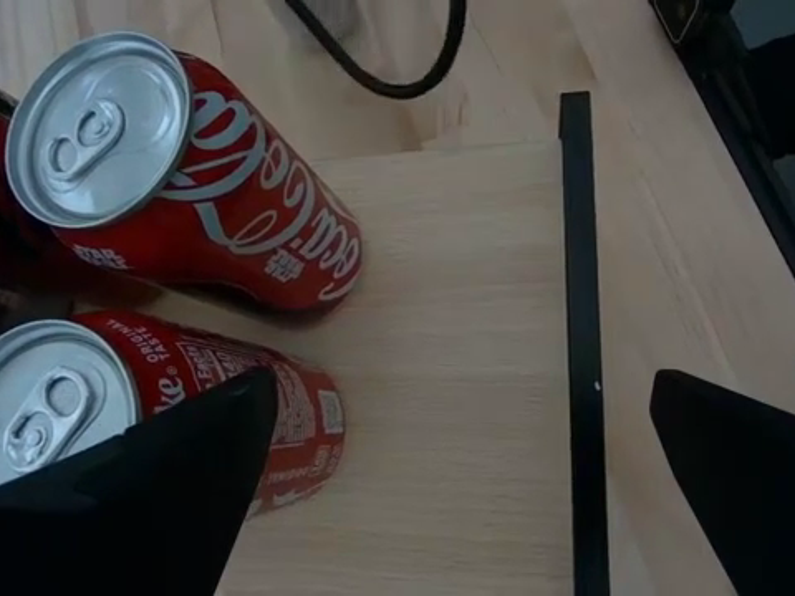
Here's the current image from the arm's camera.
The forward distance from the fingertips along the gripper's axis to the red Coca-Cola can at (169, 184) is 1.2 inches.
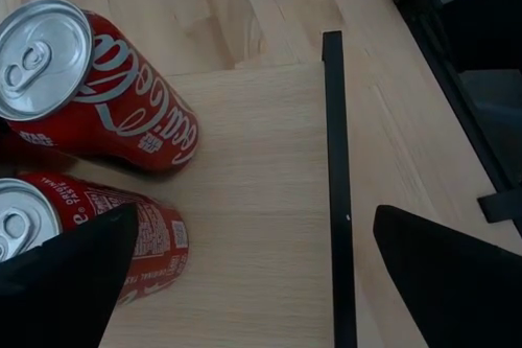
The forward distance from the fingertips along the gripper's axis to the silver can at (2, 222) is 0.3 inches.
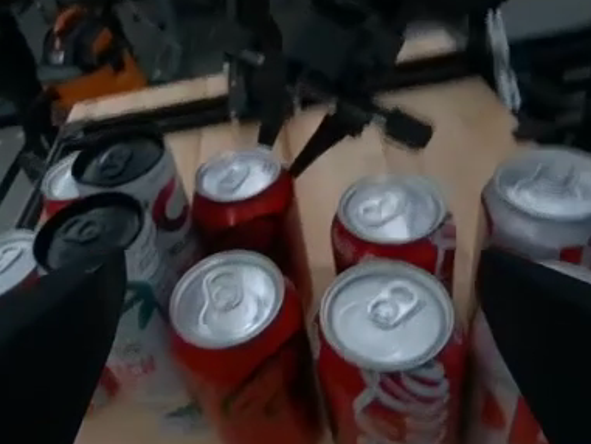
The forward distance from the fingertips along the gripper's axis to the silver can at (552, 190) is 5.1 inches.
